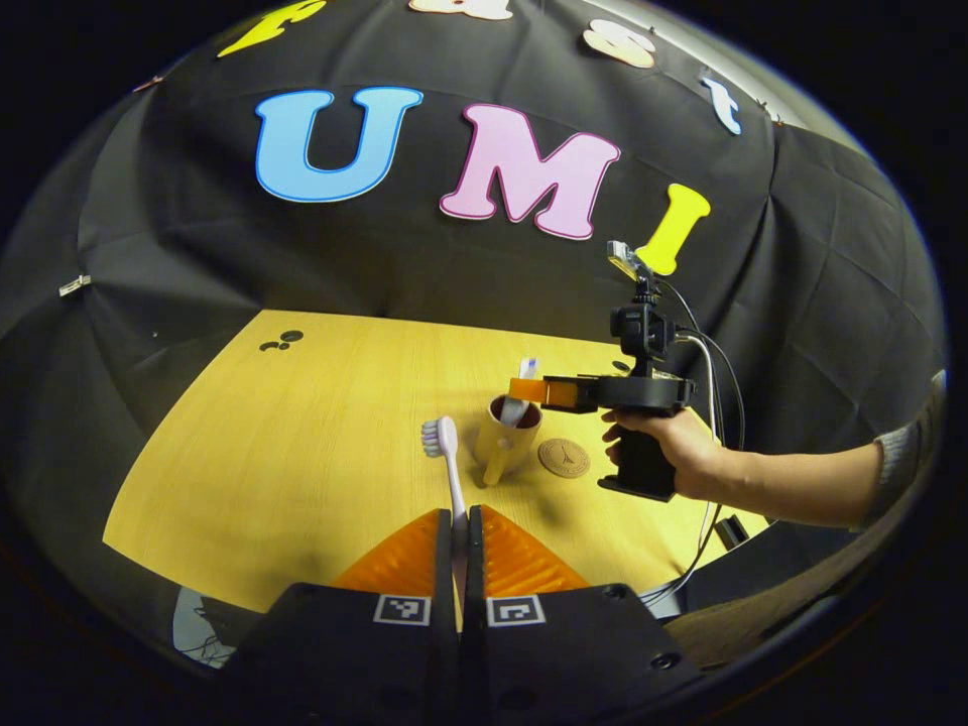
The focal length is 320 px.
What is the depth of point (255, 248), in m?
0.538
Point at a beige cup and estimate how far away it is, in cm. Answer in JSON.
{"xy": [502, 445], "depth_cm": 36.7}
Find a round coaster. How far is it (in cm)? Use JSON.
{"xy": [561, 455], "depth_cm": 47.3}
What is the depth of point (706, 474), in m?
0.212
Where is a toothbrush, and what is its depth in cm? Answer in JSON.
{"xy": [440, 442], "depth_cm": 16.6}
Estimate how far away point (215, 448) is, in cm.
34.6
